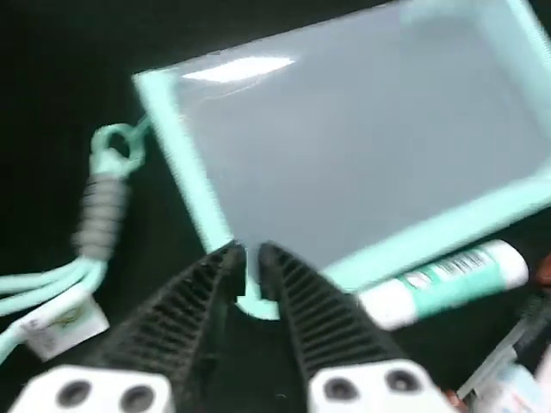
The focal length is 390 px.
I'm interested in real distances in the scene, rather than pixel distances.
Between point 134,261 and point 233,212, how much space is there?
0.050 metres

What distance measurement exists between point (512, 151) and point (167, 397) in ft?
0.725

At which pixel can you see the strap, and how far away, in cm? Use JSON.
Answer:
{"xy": [104, 216], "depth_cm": 17.8}

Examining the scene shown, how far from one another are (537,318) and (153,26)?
250 millimetres

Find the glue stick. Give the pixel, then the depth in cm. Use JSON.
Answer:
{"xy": [443, 279], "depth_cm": 17.5}

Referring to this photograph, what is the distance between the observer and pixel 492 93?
0.226m

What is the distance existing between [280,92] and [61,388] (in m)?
0.173

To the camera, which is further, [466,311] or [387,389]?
[466,311]

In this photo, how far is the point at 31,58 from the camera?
0.201m

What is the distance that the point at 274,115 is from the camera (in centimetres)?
20.6

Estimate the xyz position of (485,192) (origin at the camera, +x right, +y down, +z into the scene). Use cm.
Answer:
(11.4, -0.5, 20.9)

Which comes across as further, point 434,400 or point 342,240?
point 342,240

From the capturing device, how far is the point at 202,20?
218 mm

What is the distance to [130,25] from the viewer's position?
0.696 ft

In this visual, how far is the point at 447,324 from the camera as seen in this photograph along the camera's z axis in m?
0.188

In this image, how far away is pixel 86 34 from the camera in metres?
0.208

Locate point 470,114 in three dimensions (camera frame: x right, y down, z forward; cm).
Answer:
(11.2, -4.9, 22.1)

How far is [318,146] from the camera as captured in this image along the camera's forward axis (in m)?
0.205

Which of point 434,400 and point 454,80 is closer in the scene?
point 434,400
